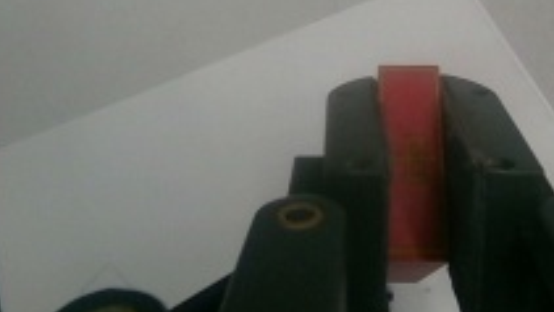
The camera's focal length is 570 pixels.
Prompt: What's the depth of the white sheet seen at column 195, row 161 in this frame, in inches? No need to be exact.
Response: Approx. 6 inches.

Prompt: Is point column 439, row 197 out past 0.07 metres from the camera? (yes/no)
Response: Yes.

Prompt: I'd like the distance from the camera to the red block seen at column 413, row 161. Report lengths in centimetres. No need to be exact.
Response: Approx. 9 centimetres.

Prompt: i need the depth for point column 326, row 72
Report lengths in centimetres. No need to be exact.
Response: Approx. 16 centimetres.

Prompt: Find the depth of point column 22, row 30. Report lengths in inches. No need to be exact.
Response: Approx. 7 inches.

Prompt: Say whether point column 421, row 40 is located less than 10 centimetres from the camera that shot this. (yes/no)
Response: No.

